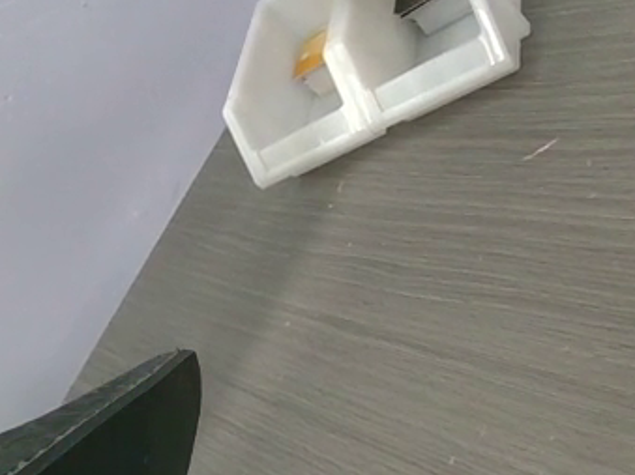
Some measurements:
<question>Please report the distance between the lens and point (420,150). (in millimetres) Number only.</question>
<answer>590</answer>
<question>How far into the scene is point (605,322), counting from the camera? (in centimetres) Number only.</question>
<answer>39.7</answer>
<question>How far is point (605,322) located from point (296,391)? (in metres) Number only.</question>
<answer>0.227</answer>
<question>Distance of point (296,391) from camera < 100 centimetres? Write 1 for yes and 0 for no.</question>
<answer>1</answer>
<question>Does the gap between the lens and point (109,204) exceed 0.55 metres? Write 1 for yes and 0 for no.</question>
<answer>1</answer>
